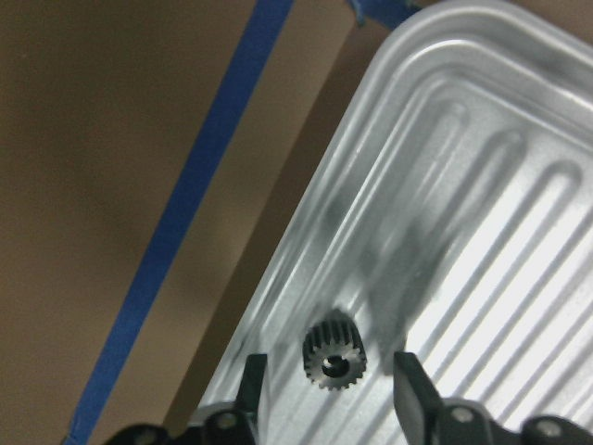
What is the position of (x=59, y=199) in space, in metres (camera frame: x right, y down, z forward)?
(-0.082, -0.008, 0.149)

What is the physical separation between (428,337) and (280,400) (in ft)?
0.200

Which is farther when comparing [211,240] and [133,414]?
[133,414]

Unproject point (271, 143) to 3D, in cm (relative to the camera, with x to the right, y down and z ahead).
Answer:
(-0.8, -2.5, 13.7)

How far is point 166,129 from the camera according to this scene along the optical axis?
13.9cm

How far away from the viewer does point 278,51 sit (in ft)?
0.425

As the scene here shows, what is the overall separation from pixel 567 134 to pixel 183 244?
0.418 ft

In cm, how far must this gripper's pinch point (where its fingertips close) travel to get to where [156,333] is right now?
6.7

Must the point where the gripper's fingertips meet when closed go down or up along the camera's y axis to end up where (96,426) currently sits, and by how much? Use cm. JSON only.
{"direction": "down", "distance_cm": 2.7}

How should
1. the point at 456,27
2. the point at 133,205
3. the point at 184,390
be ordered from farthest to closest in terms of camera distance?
the point at 184,390 > the point at 133,205 > the point at 456,27

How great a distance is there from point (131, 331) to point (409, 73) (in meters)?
0.132

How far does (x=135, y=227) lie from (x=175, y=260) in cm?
1.8

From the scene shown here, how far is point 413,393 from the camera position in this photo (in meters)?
0.129

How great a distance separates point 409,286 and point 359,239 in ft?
0.080

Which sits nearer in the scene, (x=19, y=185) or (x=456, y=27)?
(x=456, y=27)

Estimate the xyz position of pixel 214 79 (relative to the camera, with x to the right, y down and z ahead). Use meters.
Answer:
(-0.026, -0.044, 0.133)

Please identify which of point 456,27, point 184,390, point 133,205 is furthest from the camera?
point 184,390

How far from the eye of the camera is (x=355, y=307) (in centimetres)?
15.2

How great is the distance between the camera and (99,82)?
0.446 ft

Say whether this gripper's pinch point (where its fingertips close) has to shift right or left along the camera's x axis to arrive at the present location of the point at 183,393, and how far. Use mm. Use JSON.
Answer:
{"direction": "left", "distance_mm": 57}

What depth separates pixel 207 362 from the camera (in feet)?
0.536

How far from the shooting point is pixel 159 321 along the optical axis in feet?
0.524

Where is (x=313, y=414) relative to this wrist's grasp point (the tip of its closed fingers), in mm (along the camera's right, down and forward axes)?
(-6, 17, 7)

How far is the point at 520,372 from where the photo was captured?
155mm

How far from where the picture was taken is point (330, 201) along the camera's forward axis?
0.141 metres
